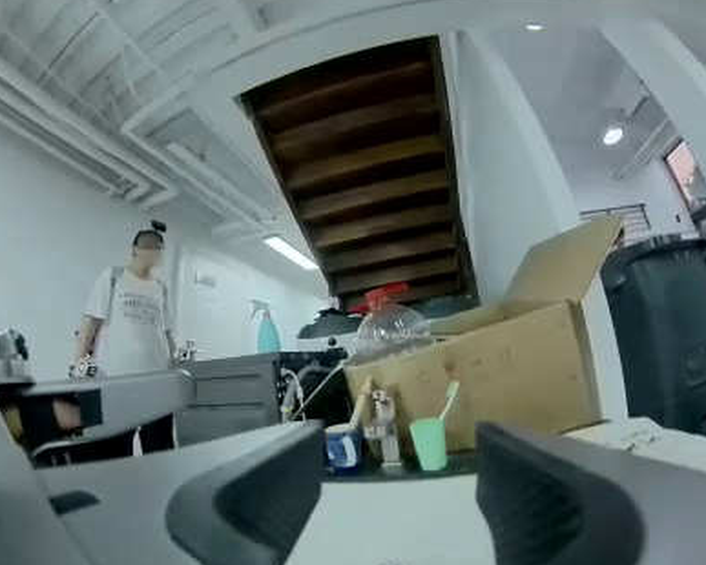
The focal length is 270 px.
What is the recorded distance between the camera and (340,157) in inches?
75.27

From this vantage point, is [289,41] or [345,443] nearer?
[345,443]

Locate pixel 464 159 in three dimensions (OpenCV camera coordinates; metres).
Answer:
(0.857, -0.984, 1.955)

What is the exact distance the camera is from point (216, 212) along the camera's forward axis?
282.9cm

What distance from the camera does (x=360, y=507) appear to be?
1.231 feet

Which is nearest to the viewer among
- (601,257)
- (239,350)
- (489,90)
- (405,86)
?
(601,257)

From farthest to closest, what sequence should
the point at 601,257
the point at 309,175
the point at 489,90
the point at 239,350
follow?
the point at 239,350 → the point at 309,175 → the point at 489,90 → the point at 601,257

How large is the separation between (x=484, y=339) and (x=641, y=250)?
76.4cm

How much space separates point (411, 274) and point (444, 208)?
694 mm

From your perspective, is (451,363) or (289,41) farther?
(289,41)

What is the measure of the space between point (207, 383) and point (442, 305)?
126.3 centimetres

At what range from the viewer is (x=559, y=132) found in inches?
152.82

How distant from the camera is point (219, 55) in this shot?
118.3cm

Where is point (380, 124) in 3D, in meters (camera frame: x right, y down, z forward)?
(0.160, -1.051, 1.684)

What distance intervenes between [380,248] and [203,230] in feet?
6.508

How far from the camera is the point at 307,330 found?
66.62 inches

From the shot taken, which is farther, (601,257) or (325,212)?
(325,212)

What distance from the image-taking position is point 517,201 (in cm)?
107.5

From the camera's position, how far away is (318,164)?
1.955 meters

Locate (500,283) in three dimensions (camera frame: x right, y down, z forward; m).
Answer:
(0.952, 0.004, 1.622)

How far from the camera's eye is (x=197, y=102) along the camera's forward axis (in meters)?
1.448

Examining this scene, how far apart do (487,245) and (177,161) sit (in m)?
2.370

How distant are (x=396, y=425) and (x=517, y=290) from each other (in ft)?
2.143
